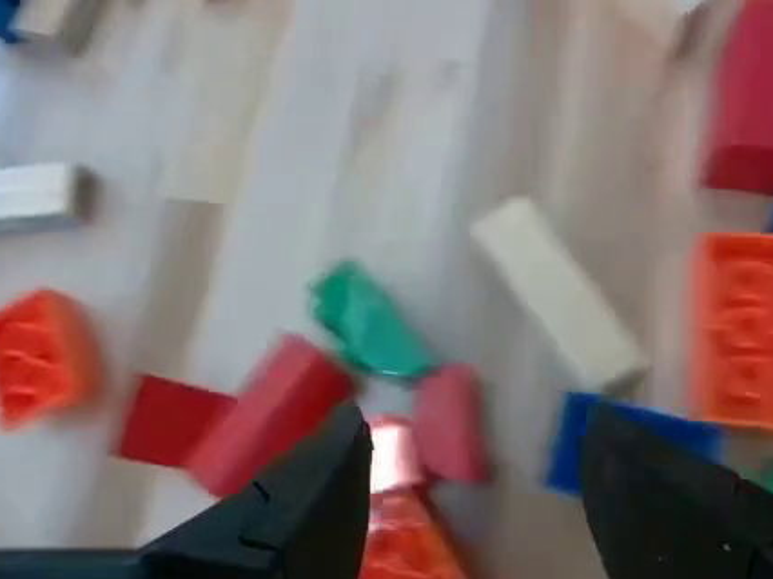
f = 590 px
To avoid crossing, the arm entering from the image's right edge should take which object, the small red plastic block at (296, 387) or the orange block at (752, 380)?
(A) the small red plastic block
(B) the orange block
(B)
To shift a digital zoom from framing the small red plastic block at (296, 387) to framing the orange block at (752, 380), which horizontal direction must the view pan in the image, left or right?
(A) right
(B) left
(A)
